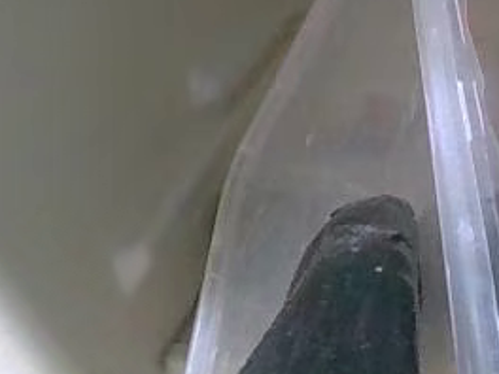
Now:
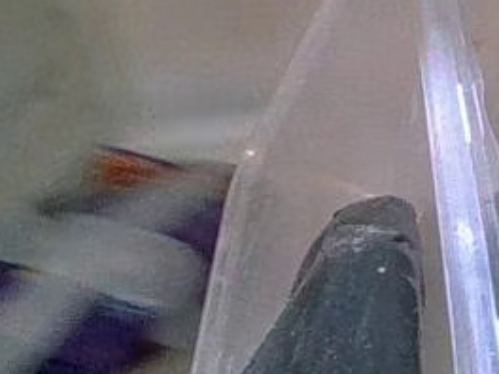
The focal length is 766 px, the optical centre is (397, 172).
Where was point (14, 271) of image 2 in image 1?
hidden
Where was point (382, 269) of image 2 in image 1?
on the gripper
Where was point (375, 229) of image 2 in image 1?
moved
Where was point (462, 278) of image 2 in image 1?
moved
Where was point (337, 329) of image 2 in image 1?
on the gripper
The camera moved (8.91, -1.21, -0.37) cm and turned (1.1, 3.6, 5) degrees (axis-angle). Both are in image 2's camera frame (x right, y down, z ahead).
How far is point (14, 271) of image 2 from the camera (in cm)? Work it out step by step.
In image 1: hidden, so can't triangulate
Depth by eye: about 32.3 cm
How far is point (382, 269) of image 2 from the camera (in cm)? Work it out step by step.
In image 1: it moves with the camera, so can't triangulate
Depth by eye: about 7.3 cm
